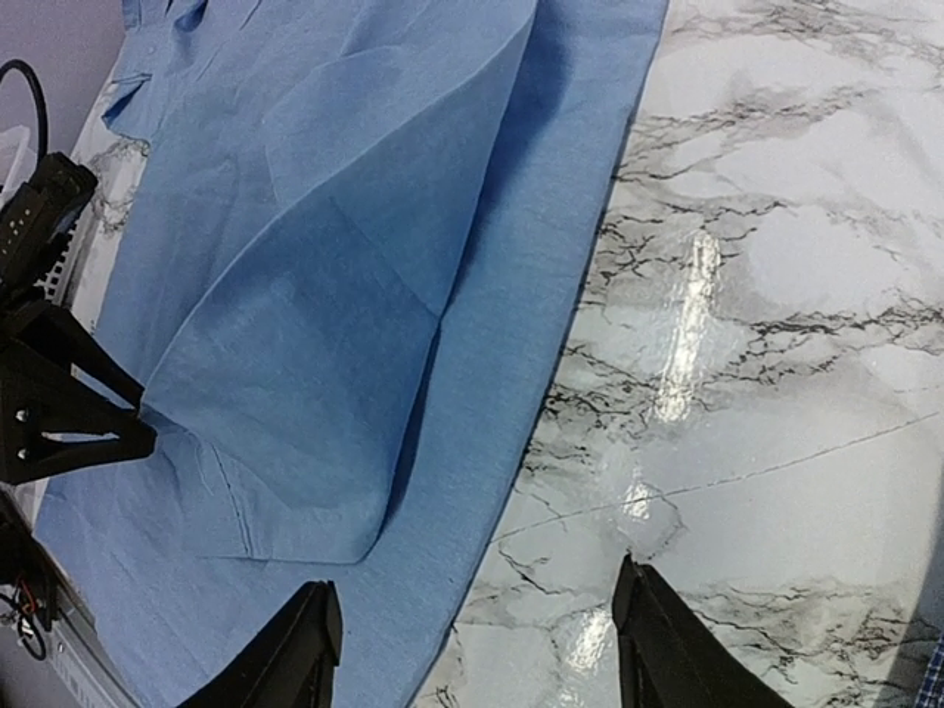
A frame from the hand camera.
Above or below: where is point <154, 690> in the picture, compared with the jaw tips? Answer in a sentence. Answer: Point <154, 690> appears below the jaw tips in the picture.
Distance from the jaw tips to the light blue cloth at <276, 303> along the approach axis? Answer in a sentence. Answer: In the pointing direction, the distance still to close between the jaws and the light blue cloth at <276, 303> is 9.3 cm.
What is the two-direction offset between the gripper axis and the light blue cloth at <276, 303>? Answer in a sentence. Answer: Lining the jaws up with the light blue cloth at <276, 303> requires a translation of 6.2 cm to the left and 3.0 cm up.
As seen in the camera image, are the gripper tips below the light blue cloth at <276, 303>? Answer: Yes.
